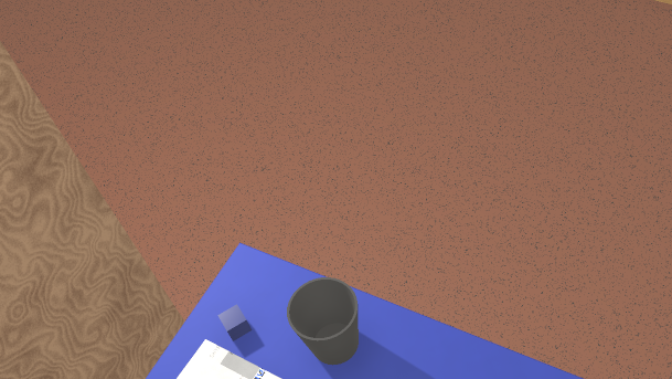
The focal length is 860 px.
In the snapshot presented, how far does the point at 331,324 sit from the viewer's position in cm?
109.3

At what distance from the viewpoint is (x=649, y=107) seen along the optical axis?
2082 millimetres

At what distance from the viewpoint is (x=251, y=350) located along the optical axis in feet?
3.59

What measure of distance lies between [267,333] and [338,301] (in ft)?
0.37

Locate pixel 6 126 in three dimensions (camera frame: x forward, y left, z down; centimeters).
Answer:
(115.7, 42.9, -8.1)

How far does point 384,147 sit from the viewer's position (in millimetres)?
2147

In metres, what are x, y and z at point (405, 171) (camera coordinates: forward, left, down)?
(2.090, -0.169, -0.043)

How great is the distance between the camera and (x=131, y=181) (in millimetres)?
2219

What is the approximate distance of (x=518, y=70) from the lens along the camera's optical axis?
2.23 metres

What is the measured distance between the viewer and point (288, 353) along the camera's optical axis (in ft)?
3.56

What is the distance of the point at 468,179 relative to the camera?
204.4cm

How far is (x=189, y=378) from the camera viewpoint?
1.01 metres

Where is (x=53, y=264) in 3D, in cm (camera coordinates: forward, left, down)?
(131.3, 42.1, 11.3)
